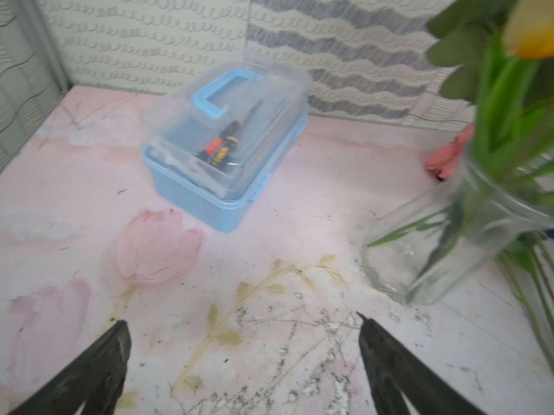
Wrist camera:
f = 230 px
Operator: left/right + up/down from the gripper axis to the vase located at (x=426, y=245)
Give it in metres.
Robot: Go 0.19 metres right and 0.06 metres down.
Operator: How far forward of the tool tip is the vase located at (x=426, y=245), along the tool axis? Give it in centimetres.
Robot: Roughly 14 centimetres ahead of the tips.
